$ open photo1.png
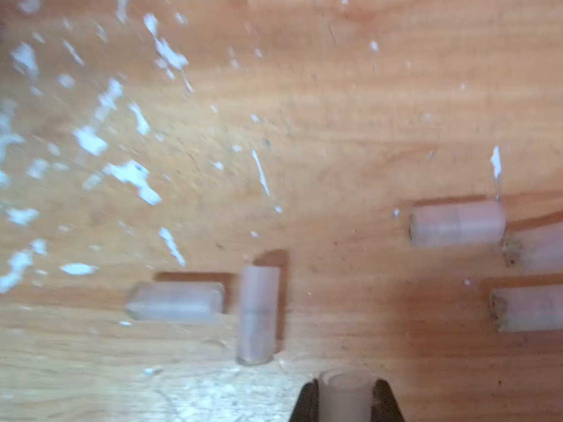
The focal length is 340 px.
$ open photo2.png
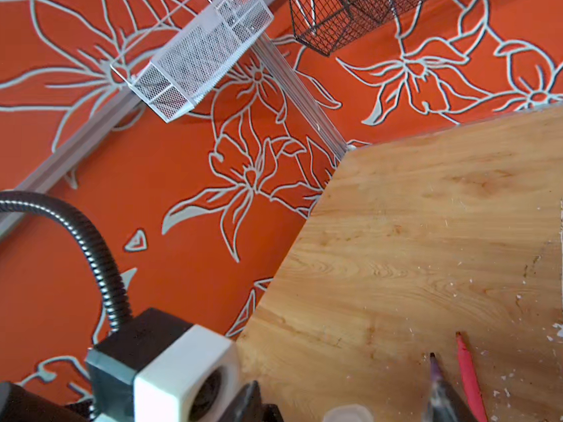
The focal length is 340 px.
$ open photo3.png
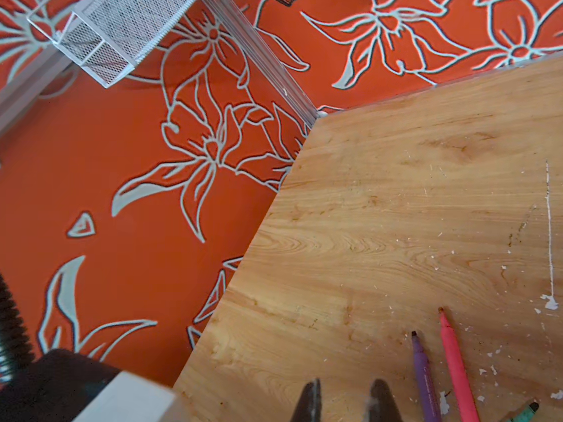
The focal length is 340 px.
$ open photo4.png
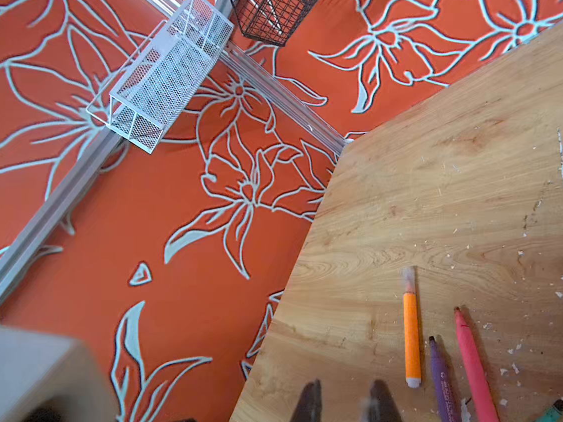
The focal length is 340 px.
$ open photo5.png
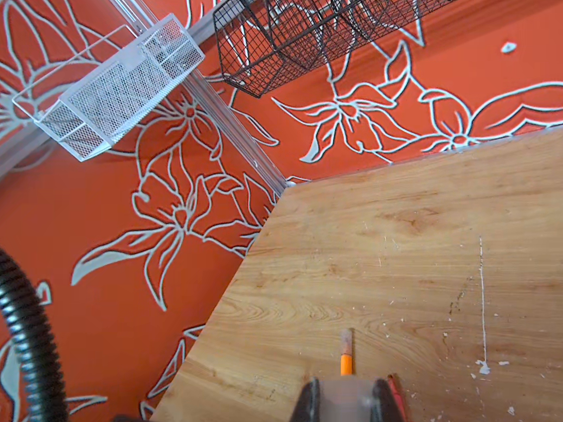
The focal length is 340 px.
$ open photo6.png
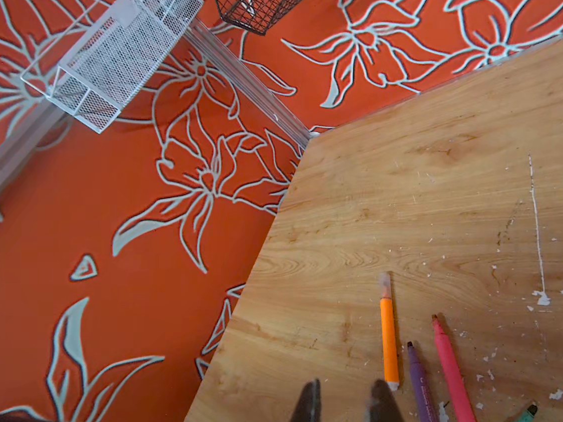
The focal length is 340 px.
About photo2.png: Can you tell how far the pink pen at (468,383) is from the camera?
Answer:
~332 mm
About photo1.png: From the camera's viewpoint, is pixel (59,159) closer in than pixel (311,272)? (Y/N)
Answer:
N
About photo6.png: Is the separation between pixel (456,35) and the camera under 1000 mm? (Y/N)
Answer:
Y
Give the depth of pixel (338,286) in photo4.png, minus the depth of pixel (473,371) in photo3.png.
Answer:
256 mm
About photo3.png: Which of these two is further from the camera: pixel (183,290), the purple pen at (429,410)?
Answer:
pixel (183,290)
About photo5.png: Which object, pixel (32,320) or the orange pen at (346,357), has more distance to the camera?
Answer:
the orange pen at (346,357)
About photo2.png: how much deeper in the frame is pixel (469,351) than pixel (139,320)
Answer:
~208 mm
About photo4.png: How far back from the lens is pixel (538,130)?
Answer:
~342 mm
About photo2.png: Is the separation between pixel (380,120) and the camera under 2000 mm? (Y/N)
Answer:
Y
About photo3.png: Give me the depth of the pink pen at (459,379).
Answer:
~302 mm
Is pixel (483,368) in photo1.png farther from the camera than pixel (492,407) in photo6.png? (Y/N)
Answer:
N
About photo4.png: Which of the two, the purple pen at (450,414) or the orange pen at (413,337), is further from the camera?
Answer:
the orange pen
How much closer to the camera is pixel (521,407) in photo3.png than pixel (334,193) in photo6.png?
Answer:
387 mm
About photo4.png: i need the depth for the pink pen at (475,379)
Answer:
~266 mm
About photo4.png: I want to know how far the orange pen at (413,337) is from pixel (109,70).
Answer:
~711 mm
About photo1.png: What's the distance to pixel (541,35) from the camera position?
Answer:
~130 mm
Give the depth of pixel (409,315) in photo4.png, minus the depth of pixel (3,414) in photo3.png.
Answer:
269 mm
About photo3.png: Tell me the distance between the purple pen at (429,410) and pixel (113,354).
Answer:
~545 mm
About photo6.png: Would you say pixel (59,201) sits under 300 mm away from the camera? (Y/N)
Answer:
N
